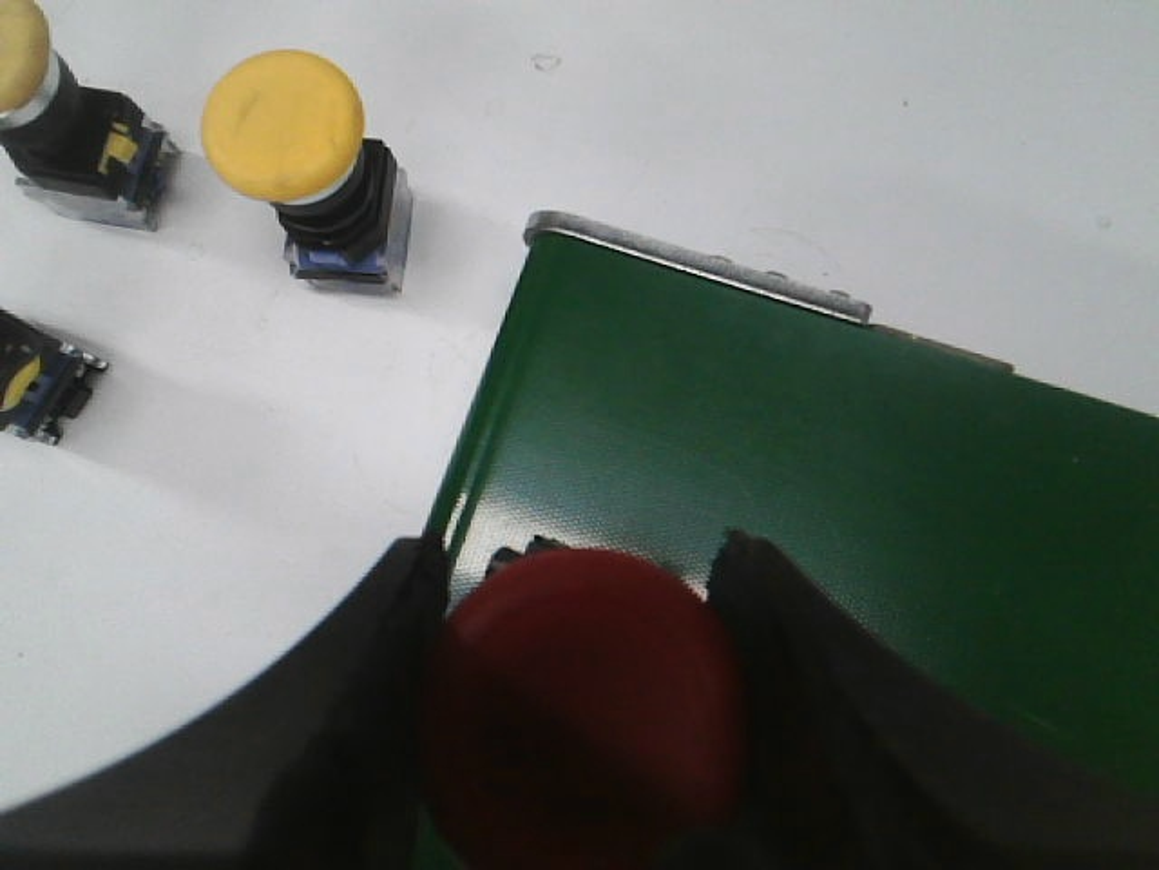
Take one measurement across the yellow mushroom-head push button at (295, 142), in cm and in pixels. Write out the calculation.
Real size ≈ 7.8 cm
Endpoints: (237, 64), (401, 284)
Size in pixels = √((401 - 237)² + (284 - 64)²) = 274 px
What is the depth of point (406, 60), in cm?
29.3
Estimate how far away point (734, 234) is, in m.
0.28
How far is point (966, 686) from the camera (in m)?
0.18
